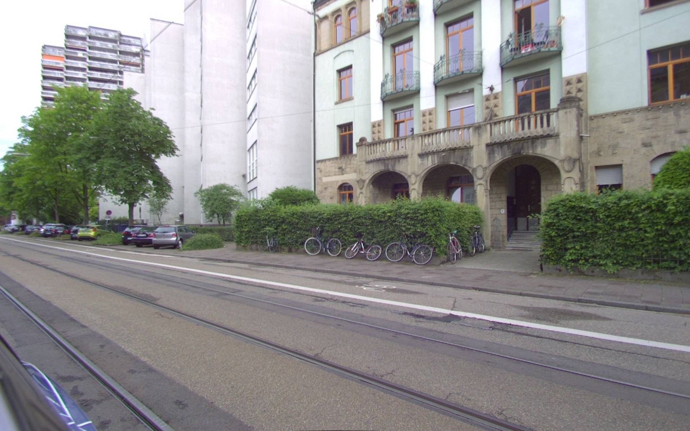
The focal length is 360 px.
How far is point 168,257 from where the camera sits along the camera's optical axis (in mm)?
17363

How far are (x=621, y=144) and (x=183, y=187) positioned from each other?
119 feet

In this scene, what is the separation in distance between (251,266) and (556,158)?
1164 centimetres

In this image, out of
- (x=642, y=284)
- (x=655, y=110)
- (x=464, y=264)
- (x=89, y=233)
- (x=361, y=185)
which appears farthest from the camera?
(x=89, y=233)

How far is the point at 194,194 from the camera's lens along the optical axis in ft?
100

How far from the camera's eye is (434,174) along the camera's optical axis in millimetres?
17520

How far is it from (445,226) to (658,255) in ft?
16.9

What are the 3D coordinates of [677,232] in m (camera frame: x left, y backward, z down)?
(-7.37, -7.81, 0.38)

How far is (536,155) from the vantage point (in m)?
13.4

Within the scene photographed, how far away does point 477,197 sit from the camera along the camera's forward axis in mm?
16157

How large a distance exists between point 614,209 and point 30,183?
185 feet

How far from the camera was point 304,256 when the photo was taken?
14923mm

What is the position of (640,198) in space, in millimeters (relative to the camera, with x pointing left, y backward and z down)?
(-6932, -8253, -353)

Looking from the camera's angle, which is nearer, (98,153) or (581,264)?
(581,264)

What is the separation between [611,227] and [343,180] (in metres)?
15.1

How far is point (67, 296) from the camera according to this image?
741 cm

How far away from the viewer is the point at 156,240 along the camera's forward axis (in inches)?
852

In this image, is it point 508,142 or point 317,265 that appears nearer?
point 317,265

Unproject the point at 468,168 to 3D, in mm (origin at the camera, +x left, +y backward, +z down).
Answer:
(-5346, -14918, -1856)

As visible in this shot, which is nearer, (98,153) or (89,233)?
(98,153)

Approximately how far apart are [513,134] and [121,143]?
88.4 feet

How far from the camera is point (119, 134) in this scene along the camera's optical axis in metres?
28.9

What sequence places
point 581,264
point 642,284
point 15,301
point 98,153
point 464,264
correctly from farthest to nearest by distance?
point 98,153 → point 464,264 → point 581,264 → point 642,284 → point 15,301
